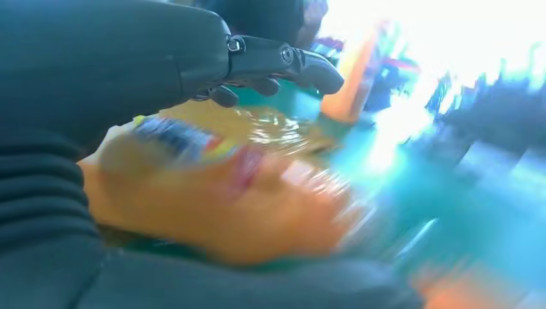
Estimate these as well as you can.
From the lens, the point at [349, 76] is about five hundred three millimetres away.
